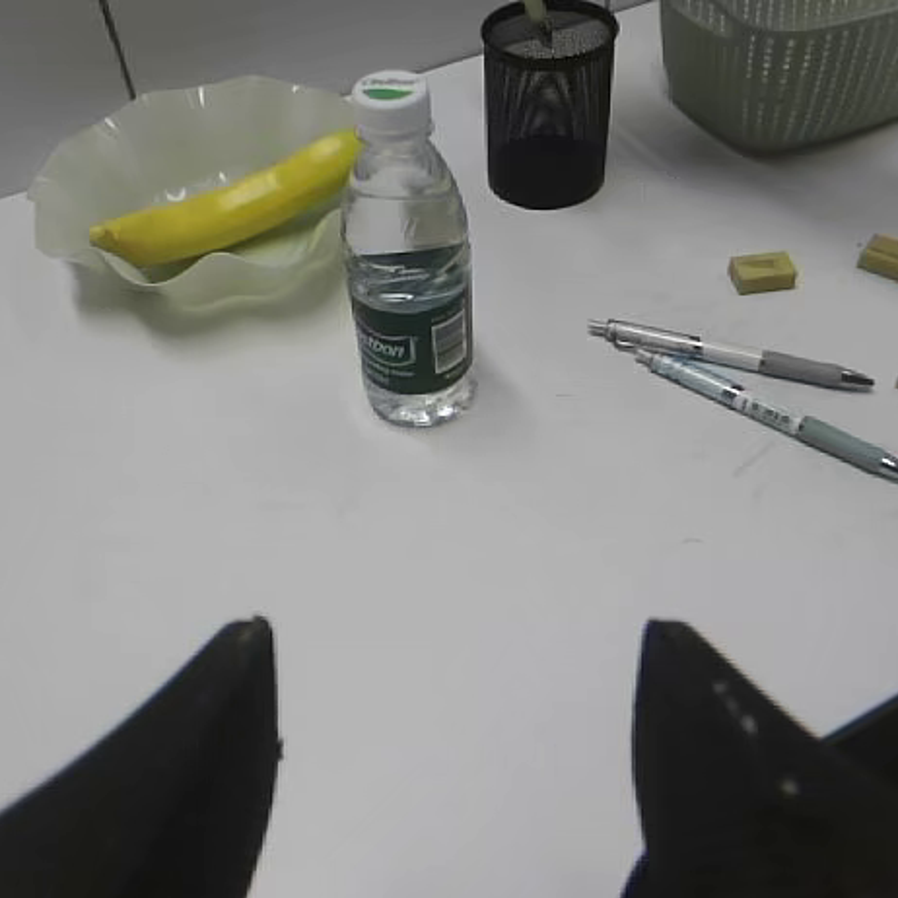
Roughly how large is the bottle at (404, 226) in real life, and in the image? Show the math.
Physical size ≈ 17.6 cm
Opposite edges: (390, 70), (423, 427)
Size in pixels = √((423 - 390)² + (427 - 70)²) = 359 px
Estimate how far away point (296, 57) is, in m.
0.701
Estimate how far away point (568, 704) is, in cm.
38.3
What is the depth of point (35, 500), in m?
0.477
